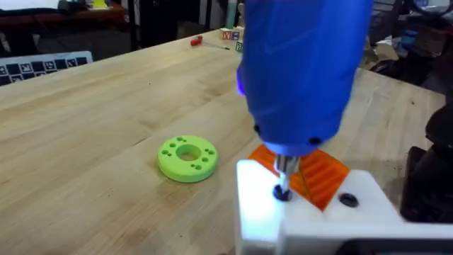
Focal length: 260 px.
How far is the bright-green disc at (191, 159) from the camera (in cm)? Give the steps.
Physical size ≈ 8.6 cm
Endpoints: (158, 159), (217, 159)
Apparent size = 217 - 158 = 59 px
Distance = focal length × physical size / apparent size = 260 × 8.6 / 59 = 37.9 cm
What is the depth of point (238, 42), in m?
0.83
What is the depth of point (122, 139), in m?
0.42
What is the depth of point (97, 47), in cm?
272.8
